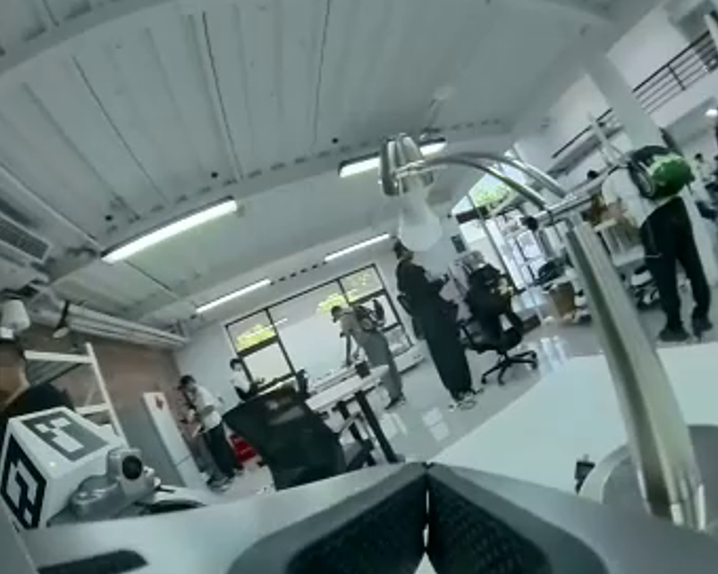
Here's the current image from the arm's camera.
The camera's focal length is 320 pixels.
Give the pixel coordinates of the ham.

I'd need a view that shows the ham, and this one doesn't.

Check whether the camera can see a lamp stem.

yes

